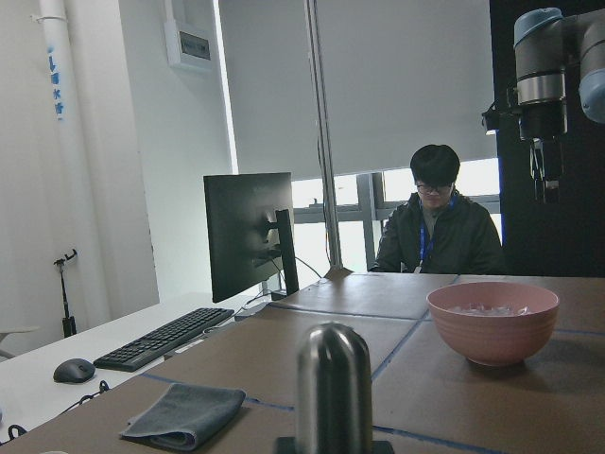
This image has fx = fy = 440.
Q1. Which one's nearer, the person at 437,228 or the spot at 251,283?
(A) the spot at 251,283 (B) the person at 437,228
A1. (A)

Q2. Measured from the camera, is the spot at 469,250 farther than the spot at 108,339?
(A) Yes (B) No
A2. (A)

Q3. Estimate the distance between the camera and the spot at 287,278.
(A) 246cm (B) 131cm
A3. (B)

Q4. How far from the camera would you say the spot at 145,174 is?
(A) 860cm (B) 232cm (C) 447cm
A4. (B)

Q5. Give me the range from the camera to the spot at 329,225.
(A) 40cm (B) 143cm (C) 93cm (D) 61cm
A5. (B)

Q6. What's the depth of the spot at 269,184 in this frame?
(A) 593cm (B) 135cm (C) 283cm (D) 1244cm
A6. (B)

